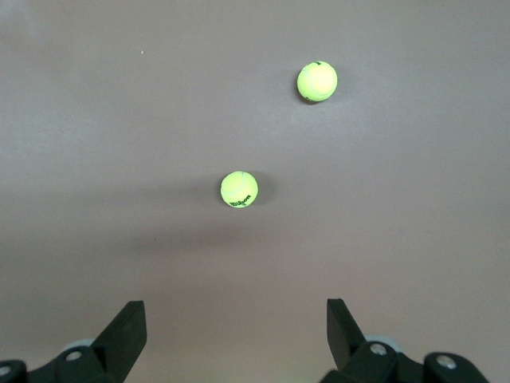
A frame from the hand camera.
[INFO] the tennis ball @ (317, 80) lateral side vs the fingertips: right
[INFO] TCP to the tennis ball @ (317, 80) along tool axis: 15 inches
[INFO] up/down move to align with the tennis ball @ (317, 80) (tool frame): up: 8 inches
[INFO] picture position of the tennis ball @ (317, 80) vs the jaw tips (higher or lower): higher
